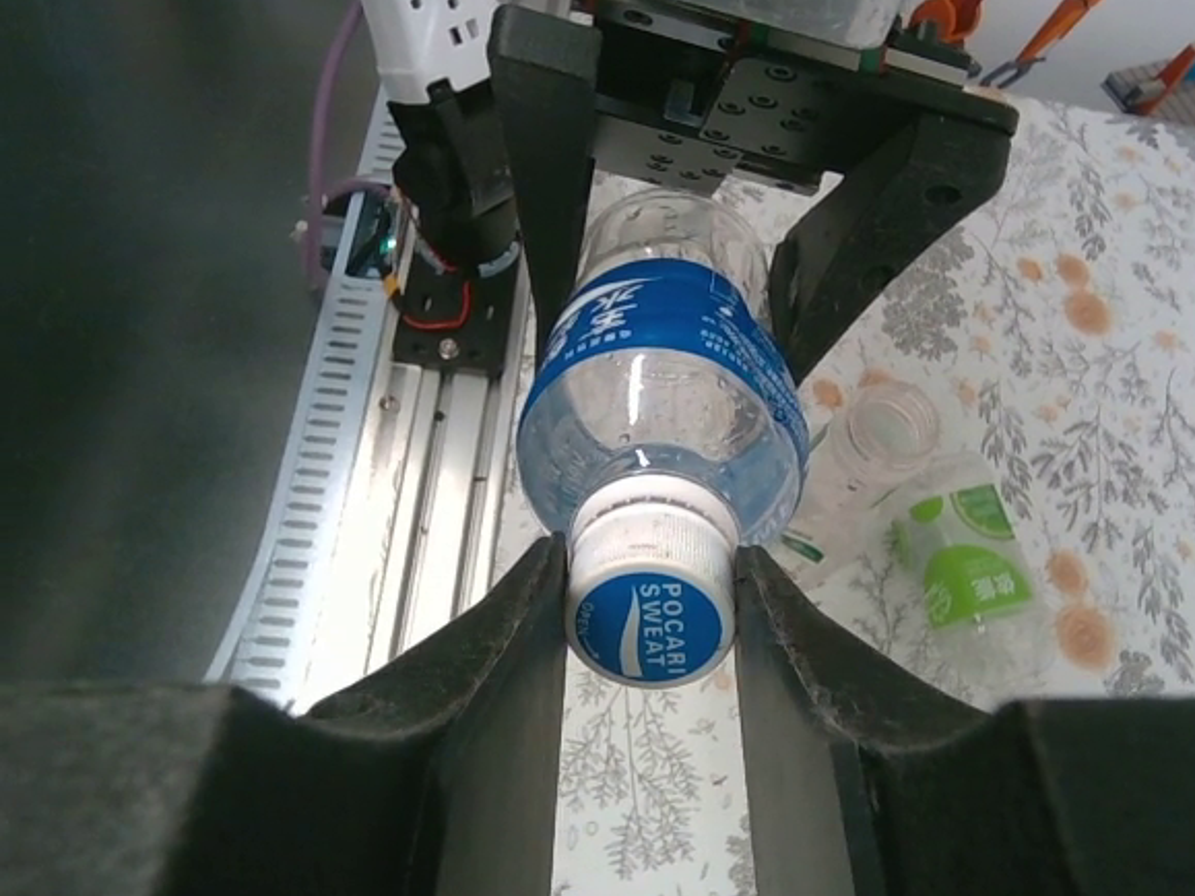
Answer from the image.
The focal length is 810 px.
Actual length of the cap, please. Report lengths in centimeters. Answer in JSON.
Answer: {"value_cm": 3.6}
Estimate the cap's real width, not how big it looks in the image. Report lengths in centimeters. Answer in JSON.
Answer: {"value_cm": 2.4}
